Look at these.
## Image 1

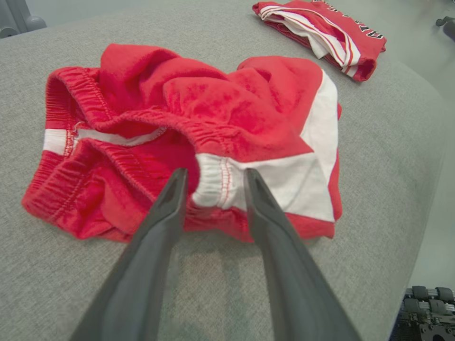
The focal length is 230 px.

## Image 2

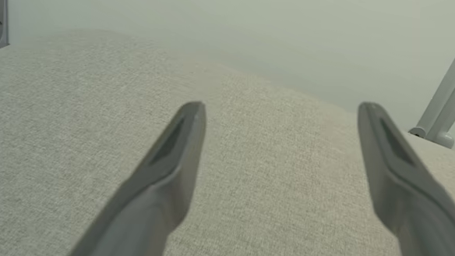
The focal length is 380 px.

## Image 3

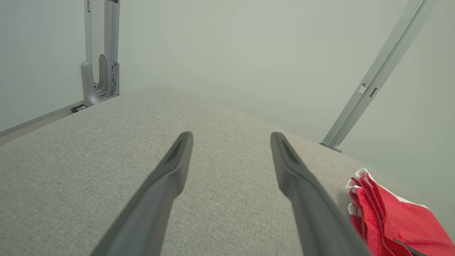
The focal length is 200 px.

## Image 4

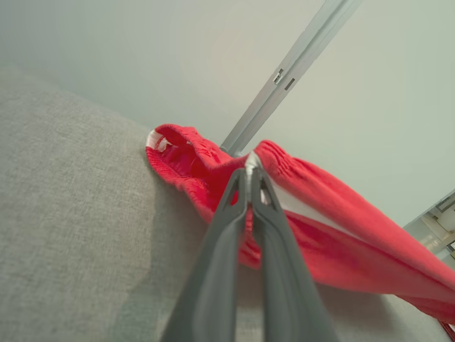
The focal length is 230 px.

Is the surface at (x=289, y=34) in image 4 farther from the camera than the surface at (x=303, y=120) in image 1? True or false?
True.
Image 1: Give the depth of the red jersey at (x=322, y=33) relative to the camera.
12.9 inches.
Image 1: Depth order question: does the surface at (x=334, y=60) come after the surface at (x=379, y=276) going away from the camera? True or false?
True.
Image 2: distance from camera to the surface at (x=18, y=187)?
10.6 inches.
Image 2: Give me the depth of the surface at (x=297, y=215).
11.5 inches.
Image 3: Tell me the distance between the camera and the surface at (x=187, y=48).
30.2 inches.
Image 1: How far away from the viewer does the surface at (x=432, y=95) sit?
15.4 inches.
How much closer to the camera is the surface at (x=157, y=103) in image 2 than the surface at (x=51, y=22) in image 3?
7.4 inches.
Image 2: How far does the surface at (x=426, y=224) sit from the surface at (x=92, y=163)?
10.4 inches.
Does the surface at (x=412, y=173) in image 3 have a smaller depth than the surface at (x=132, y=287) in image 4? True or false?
False.
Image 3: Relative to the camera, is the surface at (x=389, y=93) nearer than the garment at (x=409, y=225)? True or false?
False.
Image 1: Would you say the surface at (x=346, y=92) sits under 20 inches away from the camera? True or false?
True.
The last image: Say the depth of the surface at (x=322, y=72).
23.0 inches.
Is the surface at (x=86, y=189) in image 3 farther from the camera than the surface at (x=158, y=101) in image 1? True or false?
True.
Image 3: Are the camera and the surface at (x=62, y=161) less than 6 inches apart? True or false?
False.
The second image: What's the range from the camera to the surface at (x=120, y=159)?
11.9 inches.
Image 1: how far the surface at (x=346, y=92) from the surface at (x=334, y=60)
2.3 inches.
